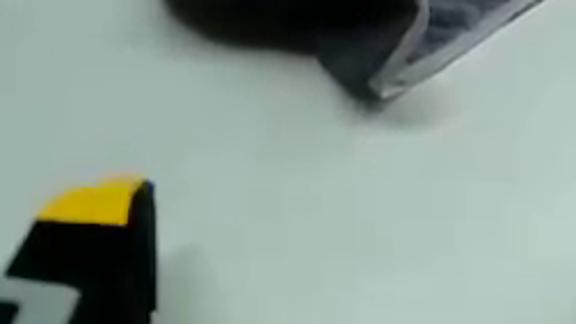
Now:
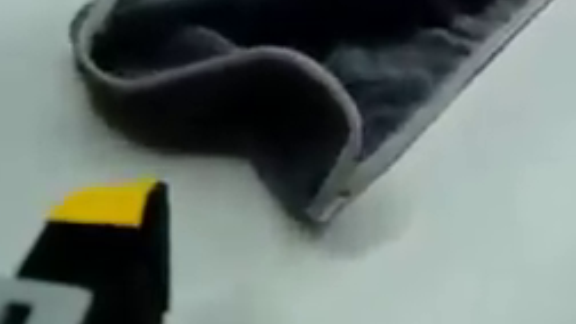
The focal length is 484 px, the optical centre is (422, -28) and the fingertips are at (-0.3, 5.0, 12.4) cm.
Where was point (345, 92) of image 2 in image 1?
out of view
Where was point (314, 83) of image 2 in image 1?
out of view
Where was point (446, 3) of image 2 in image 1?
out of view
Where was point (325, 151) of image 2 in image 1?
[394, 35]
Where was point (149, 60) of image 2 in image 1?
out of view
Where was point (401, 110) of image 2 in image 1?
[450, 31]
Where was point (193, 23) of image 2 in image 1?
out of view
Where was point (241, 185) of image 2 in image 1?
[305, 74]
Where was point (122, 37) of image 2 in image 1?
out of view
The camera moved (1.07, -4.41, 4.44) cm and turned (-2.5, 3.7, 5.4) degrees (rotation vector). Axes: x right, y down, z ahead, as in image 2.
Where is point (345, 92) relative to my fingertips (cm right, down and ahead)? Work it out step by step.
Same point in image 1: out of view, so can't triangulate
Depth by eye ≈ 15.9 cm
Right of the camera ≈ -2.6 cm
Down from the camera ≈ 4.1 cm
From the fingertips = (right, down, depth) − fingertips = (-2.6, 4.1, 15.9) − (-0.3, 5.0, 12.4) = (-2.3, -0.9, 3.5) cm
Between the fingers? no
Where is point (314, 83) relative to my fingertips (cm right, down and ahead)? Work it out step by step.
Same point in image 1: out of view, so can't triangulate
Depth by eye ≈ 16.3 cm
Right of the camera ≈ -3.8 cm
Down from the camera ≈ 3.9 cm
From the fingertips = (right, down, depth) − fingertips = (-3.8, 3.9, 16.3) − (-0.3, 5.0, 12.4) = (-3.5, -1.1, 3.9) cm
Between the fingers? no
